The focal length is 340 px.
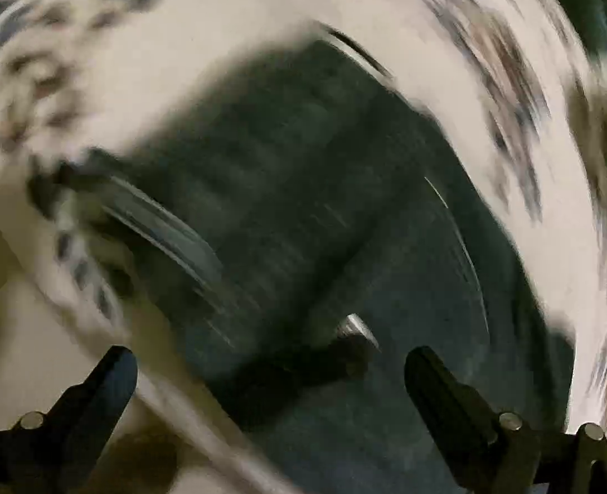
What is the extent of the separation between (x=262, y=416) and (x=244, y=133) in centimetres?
11.7

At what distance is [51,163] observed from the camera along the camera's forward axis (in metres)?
0.120

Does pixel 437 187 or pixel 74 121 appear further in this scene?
pixel 437 187

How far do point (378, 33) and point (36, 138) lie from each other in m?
0.183

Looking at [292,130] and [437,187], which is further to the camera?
[437,187]

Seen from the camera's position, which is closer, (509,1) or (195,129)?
(195,129)

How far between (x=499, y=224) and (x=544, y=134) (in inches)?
5.24

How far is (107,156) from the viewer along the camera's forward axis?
0.121 meters

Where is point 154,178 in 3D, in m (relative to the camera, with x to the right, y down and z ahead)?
(-0.058, -0.027, 0.123)

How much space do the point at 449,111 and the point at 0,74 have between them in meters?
0.247

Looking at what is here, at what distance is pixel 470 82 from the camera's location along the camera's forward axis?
188 mm

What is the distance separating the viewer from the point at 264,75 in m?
0.135

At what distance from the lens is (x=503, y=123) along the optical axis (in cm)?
19.9

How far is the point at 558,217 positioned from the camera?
0.735 feet

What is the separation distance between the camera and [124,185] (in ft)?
0.397

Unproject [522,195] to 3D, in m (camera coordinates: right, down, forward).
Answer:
(0.149, -0.034, 0.197)

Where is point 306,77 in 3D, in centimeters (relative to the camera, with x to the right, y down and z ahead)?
(0.3, -7.6, 14.2)

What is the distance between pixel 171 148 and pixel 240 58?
0.051m

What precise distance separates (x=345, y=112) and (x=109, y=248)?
0.120 meters

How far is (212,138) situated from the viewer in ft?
0.420

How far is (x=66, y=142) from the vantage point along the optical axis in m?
0.119
